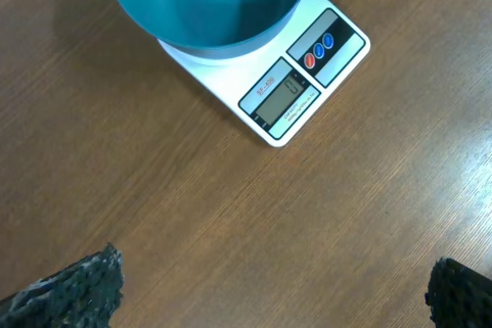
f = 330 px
How far left or right should I steer the arm to line up with the scale at (274,83)?
Answer: 0.6 centimetres left
How far away does the scale at (274,83) sit from the point where this was shot?
[A] 58.8 centimetres
[B] 33.5 centimetres
[C] 103.3 centimetres
[D] 181.4 centimetres
Answer: [B] 33.5 centimetres
